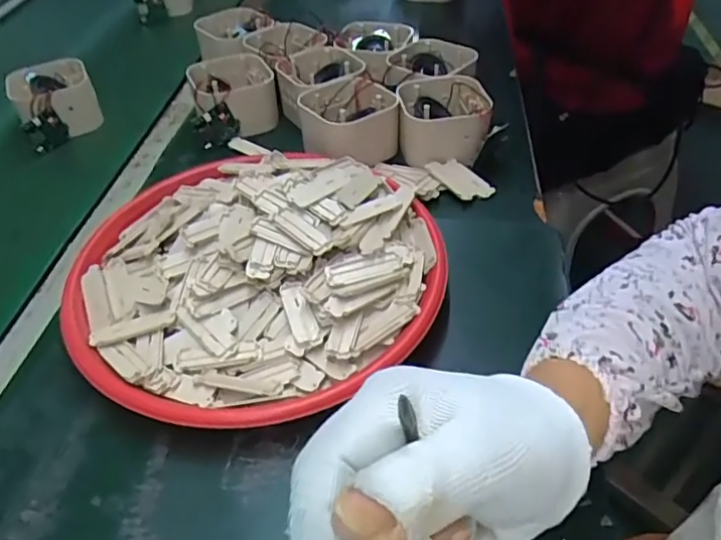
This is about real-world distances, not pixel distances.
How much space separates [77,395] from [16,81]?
447 millimetres

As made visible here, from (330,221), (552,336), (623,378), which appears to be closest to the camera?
(623,378)

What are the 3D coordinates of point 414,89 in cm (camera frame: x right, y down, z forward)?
(5.6, -18.9, 59.9)

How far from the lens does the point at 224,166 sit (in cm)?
53.9

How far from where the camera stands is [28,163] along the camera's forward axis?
631 mm

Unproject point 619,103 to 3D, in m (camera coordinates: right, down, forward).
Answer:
(0.408, -0.262, 0.900)

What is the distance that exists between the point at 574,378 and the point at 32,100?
25.79 inches

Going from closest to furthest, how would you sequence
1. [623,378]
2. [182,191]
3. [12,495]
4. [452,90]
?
[623,378], [12,495], [182,191], [452,90]

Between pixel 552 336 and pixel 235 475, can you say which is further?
pixel 235 475

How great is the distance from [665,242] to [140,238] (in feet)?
1.301

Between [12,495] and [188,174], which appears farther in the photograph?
[188,174]

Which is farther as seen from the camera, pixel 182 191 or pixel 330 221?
pixel 182 191

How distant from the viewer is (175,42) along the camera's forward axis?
941 millimetres

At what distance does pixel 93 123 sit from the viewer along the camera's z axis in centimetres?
69.4

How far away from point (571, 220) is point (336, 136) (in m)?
0.609

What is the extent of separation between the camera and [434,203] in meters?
0.545

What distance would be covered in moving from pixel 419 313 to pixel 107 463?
0.230m

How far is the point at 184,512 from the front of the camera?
34.5 cm

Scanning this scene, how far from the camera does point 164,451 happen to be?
37.4 centimetres

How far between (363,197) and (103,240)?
21.9 cm

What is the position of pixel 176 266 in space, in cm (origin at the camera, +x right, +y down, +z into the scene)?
(-14.2, -0.3, 44.3)

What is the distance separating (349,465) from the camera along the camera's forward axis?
0.177 metres

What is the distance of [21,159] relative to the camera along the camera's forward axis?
0.624 m
